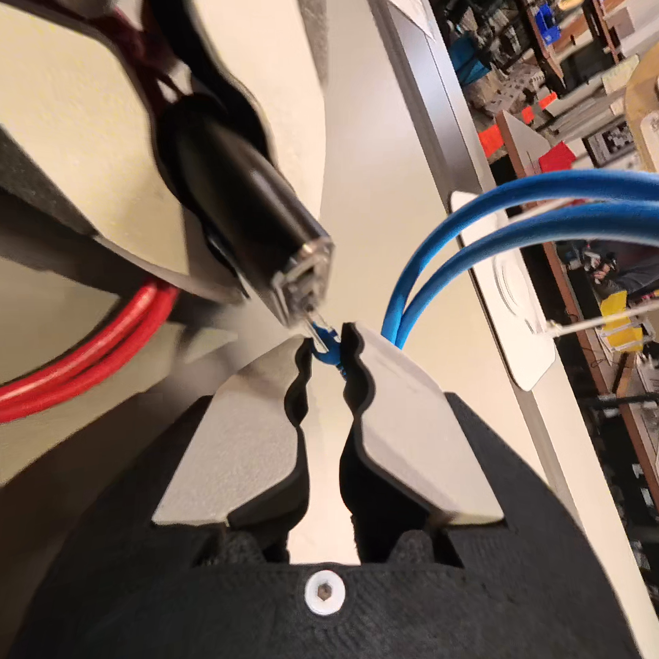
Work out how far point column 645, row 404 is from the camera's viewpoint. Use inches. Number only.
56.5
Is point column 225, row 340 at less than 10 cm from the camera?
no
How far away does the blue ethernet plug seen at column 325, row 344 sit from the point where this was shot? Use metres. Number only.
0.135
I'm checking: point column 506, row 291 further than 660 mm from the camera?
no
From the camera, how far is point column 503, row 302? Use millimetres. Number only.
381
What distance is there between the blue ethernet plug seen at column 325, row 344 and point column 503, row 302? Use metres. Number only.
0.317
